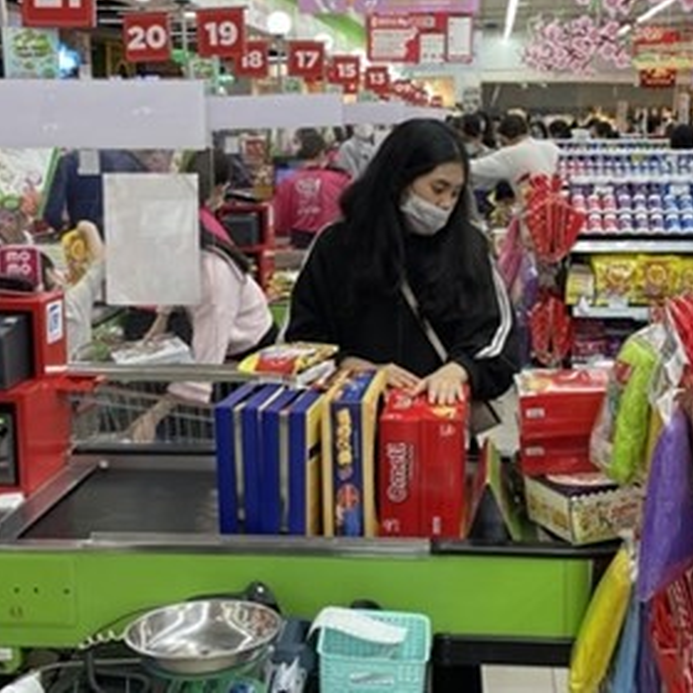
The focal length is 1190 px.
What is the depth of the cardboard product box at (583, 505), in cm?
243.6
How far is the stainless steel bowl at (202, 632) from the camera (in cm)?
223.2
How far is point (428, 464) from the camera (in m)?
2.527
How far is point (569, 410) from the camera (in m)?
2.494
